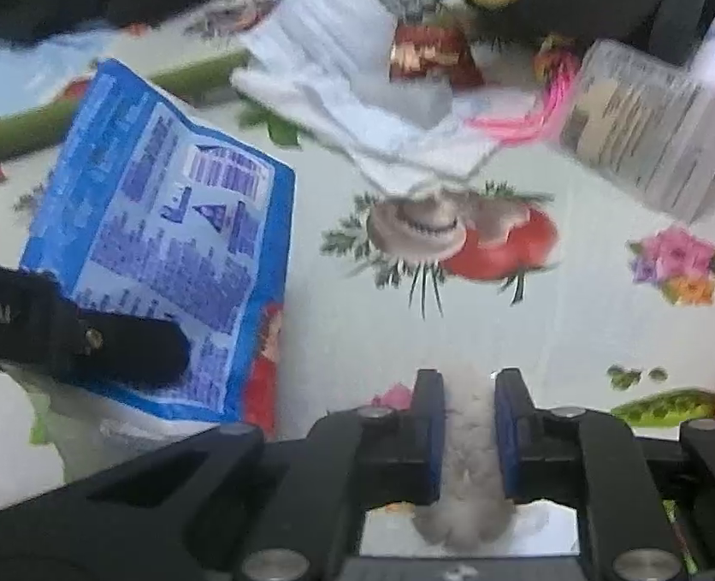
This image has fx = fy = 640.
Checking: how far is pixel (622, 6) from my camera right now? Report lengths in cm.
37.9 cm
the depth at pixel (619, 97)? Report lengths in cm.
34.2 cm
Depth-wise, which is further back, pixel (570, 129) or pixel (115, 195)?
pixel (570, 129)
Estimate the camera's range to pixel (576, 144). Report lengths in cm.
36.4 cm
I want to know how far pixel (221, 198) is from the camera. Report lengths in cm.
24.2 cm
